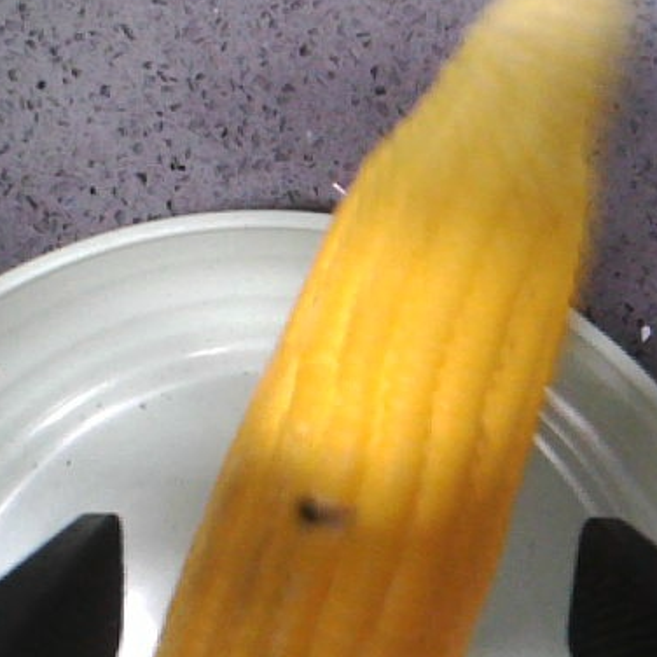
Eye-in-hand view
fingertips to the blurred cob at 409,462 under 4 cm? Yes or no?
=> yes
